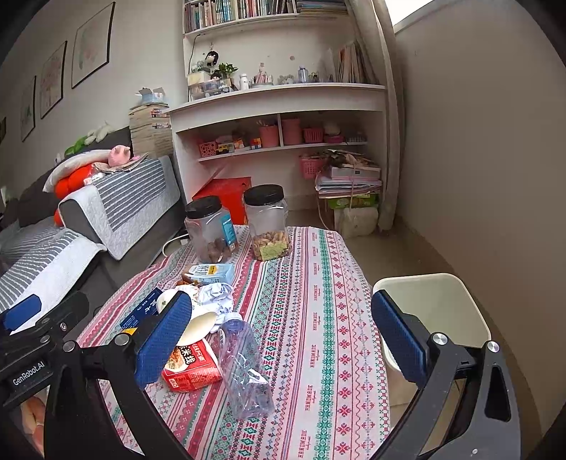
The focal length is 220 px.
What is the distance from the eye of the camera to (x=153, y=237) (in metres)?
1.01

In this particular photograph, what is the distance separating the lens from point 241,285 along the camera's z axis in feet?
1.55

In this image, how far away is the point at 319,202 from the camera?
1.18 metres

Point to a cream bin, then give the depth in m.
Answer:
[436,305], 0.416 m

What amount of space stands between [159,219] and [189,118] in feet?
1.85

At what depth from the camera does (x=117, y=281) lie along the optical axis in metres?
0.71

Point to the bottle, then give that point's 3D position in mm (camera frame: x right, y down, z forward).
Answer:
(244, 366), at (-53, 191, 261)

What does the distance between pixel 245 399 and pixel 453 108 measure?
96.6 centimetres

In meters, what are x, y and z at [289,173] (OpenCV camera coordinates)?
(0.042, -0.363, 1.384)

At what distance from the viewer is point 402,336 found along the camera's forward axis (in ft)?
0.23

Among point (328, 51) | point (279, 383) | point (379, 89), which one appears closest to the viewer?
point (279, 383)

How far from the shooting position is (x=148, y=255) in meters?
0.96

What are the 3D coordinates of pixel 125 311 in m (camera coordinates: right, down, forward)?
(-0.370, 0.192, 0.392)

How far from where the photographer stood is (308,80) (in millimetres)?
1018

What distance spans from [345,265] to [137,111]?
4.297 ft

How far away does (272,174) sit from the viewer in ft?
4.54

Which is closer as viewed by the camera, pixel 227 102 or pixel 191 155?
pixel 227 102

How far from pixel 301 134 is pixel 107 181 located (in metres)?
1.01

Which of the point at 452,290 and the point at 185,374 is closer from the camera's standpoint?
the point at 185,374
